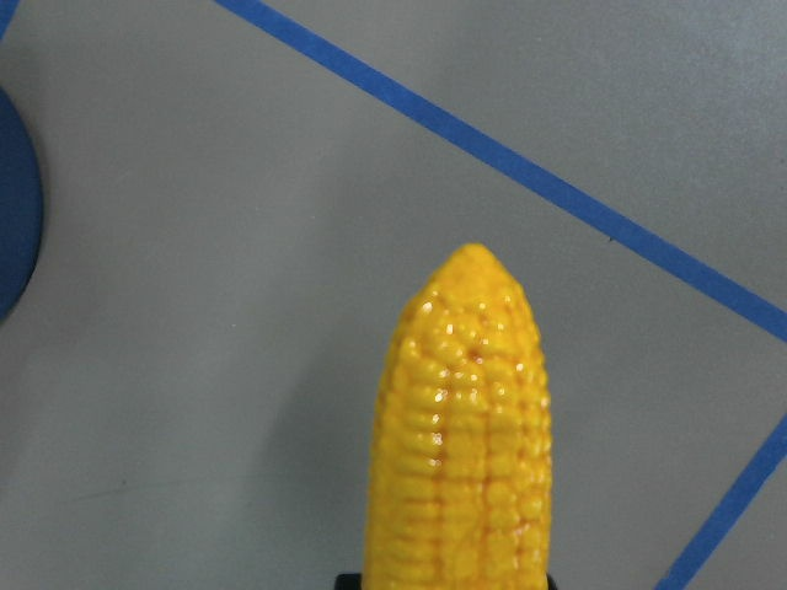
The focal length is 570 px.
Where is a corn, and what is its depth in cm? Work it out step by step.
Pixel: (460, 478)
Endpoints: (375, 417), (549, 417)
Size in the image = 549 - 375 = 174 px
Physical size ~ 3.9 cm
Distance = focal length * physical size / size in the image = 570 * 3.9 / 174 = 12.8 cm
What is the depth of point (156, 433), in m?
0.274
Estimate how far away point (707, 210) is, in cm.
23.0
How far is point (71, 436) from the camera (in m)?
0.280
